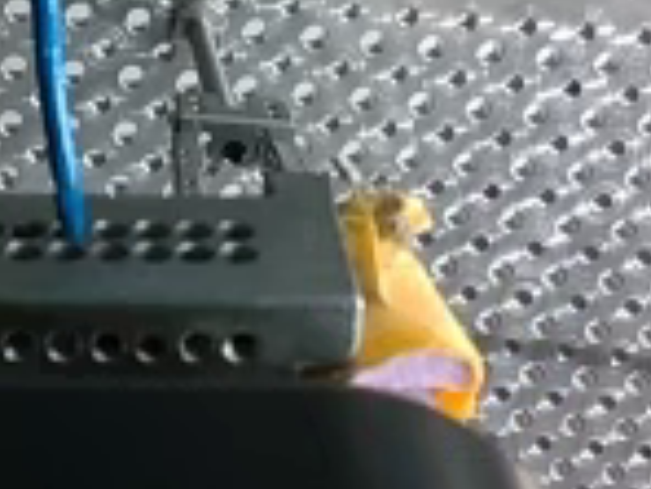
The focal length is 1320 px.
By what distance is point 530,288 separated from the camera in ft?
1.733

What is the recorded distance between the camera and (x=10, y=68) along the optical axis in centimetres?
46.3

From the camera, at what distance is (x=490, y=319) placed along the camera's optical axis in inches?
21.28

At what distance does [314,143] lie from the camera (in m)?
0.492

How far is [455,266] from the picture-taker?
1.736 ft

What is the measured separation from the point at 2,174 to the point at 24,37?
0.174 ft

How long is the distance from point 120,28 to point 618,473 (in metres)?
0.274

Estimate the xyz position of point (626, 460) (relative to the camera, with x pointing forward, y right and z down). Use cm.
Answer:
(56.5, 11.9, 8.6)

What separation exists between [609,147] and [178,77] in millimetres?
159

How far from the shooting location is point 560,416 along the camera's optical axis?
55.4 cm

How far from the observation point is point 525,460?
0.567 metres

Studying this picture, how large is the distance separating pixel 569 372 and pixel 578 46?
135 millimetres

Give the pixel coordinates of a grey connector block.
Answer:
(98, 253)

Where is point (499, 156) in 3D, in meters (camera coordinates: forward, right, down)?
(0.501, 0.063, -0.033)

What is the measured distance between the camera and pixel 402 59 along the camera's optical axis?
477 millimetres
